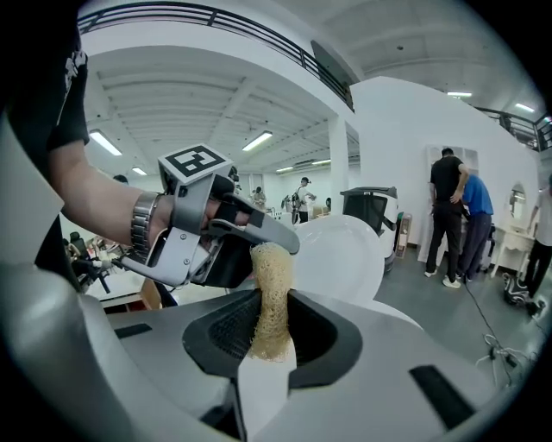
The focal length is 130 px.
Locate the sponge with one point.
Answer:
[269, 280]

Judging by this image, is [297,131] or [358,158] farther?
[358,158]

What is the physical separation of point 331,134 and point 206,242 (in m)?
2.550

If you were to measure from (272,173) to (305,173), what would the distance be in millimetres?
1531

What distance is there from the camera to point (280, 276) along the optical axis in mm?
100

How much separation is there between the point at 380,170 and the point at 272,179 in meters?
4.471

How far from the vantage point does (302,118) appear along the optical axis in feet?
7.348

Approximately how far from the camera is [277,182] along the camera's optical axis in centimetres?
570.7

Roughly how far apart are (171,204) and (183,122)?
9.873ft

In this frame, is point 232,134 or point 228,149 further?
point 228,149

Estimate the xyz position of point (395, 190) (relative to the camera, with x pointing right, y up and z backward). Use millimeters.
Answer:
(1412, 413, -1189)

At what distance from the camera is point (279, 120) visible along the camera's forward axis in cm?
228.8

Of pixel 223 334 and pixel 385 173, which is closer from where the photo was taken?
pixel 223 334

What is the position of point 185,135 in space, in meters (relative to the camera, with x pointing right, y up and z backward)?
(-2.031, 2.007, -2.191)

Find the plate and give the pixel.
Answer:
(342, 249)

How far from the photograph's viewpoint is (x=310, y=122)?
2370mm

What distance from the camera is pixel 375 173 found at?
210.5 centimetres

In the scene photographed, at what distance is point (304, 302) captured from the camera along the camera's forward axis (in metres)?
0.079

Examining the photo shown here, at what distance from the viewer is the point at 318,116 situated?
2.159m
